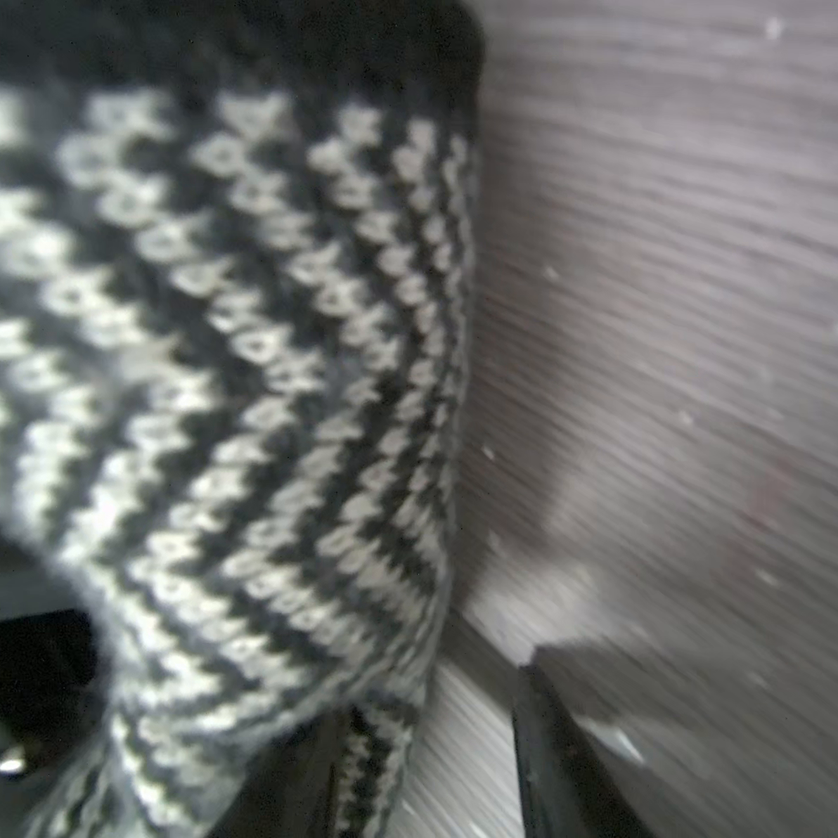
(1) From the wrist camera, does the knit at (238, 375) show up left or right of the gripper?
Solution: Left.
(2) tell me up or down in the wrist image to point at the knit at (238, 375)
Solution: Up.
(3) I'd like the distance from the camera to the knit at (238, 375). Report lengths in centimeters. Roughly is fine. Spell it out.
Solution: Five centimetres.
